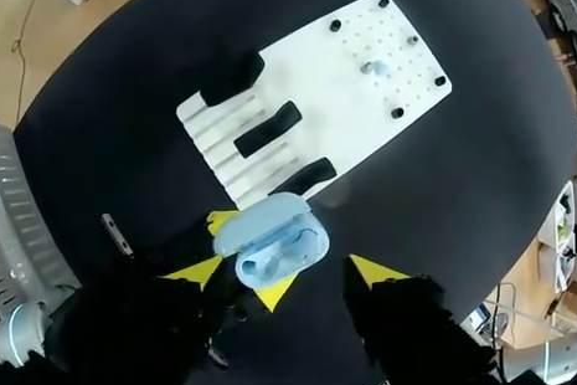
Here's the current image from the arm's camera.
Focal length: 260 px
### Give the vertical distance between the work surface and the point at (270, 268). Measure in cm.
Approximately 16.4 cm

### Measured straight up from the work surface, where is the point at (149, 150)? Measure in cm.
Approximately 0.0 cm

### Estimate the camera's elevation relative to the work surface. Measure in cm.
Approximately 27.1 cm

